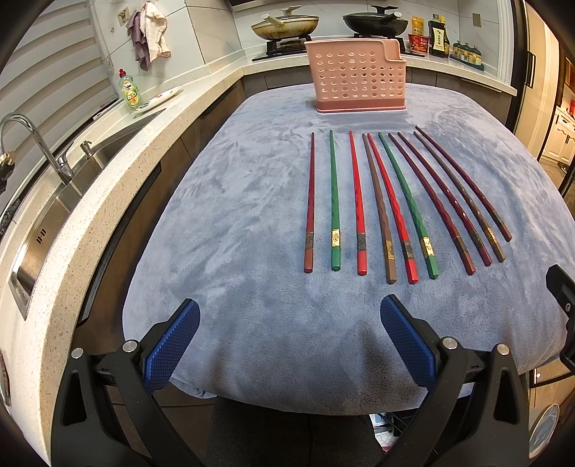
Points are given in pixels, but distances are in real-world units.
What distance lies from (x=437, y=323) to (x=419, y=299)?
26 mm

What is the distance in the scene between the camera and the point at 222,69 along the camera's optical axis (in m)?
0.74

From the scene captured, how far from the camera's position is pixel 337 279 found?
0.18 metres

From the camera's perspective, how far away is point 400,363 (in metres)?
0.12

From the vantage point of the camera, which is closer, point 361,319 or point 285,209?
point 361,319

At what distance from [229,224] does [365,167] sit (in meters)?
0.18

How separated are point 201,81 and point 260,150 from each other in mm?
592

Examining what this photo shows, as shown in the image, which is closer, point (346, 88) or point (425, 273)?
point (425, 273)

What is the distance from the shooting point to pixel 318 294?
0.566 feet

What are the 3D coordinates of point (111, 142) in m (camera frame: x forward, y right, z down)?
(0.494, -0.567, -0.293)

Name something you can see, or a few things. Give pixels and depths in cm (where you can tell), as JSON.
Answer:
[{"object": "grey-blue cloth", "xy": [234, 216], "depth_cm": 24.6}, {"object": "pink perforated utensil holder", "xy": [356, 77], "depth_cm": 31.2}, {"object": "sink", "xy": [54, 208]}, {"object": "dish-soap bottle", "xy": [128, 90], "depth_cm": 60.2}]

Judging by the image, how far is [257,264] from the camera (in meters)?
0.20

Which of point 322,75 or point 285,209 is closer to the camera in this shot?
point 285,209

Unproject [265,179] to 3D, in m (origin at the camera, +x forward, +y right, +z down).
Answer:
(0.276, -0.029, -0.069)

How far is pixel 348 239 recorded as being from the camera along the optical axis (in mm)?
199

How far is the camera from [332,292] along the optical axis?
0.17 m

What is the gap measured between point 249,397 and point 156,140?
0.40 metres

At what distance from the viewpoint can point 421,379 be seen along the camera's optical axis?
60mm
